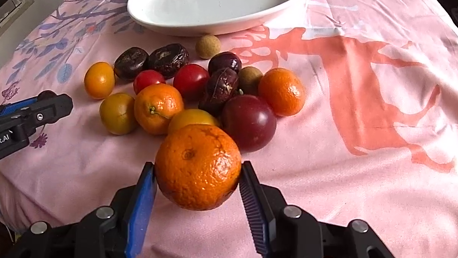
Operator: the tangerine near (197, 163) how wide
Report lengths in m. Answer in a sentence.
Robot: The real-world width of the tangerine near (197, 163) is close to 0.041 m.
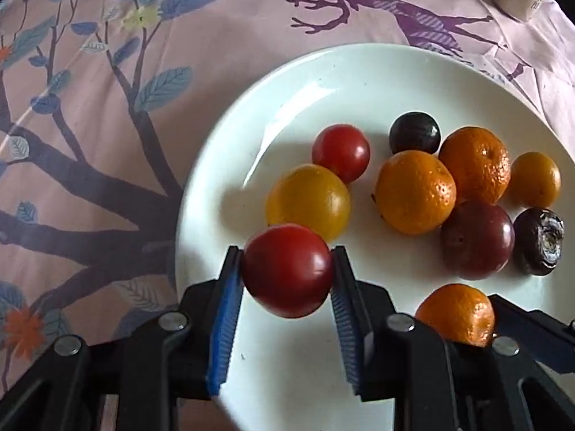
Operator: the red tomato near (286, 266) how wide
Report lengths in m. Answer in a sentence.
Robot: The real-world width of the red tomato near (286, 266) is close to 0.031 m.
